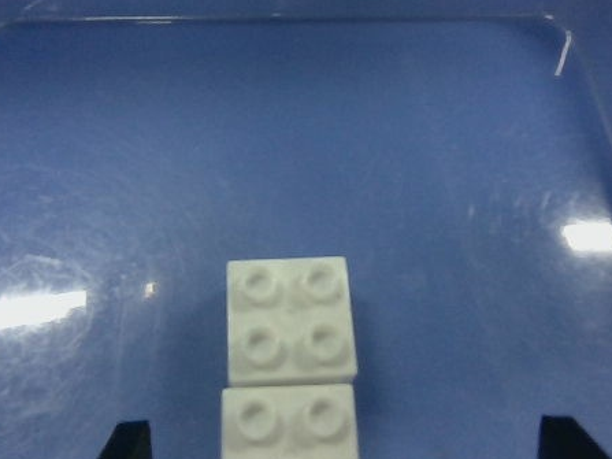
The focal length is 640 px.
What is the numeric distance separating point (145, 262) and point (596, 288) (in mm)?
138

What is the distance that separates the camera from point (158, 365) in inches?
6.97

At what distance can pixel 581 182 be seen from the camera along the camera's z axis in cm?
21.6

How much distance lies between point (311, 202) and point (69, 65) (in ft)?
0.32

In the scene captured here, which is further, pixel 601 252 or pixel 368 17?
pixel 368 17

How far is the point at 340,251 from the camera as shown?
7.76 inches

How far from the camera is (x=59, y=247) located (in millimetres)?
189

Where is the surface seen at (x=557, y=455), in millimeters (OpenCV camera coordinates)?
(53, 48, 138)

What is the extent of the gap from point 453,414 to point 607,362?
0.05 m

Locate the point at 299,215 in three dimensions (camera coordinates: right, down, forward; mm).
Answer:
(-2, -4, 201)

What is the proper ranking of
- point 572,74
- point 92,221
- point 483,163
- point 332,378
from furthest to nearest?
1. point 572,74
2. point 483,163
3. point 92,221
4. point 332,378

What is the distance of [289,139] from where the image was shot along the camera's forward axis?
214 mm

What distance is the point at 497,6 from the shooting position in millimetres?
245

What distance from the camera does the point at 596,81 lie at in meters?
0.23

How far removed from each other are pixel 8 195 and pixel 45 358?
5.4 centimetres

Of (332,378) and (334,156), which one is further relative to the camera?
(334,156)

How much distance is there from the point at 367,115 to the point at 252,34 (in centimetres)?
5.4

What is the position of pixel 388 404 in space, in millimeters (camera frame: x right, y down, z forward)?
(23, 48, 178)

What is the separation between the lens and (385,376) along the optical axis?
0.595 ft

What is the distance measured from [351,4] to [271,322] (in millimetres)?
133

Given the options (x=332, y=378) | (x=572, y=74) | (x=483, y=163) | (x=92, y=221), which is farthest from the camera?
(x=572, y=74)

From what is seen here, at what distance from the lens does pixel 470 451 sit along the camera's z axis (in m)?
0.17

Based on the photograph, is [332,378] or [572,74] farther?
[572,74]
